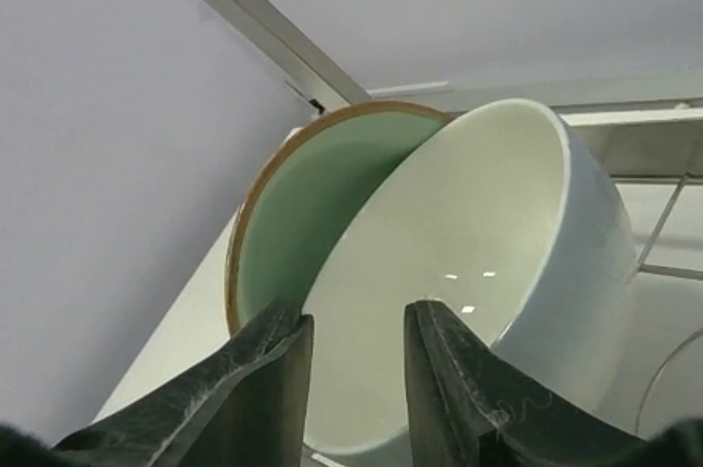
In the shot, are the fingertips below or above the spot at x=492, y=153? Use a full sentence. In the shot, the fingertips are below the spot at x=492, y=153.
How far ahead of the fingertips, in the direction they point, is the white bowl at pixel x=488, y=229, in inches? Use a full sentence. Only counting the approach direction, the white bowl at pixel x=488, y=229 is forward of the fingertip plane by 2.5 in.
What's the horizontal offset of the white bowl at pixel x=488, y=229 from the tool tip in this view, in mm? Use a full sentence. Taken left-right from the claw, the white bowl at pixel x=488, y=229 is located 43 mm right.
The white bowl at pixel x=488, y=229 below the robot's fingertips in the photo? No.
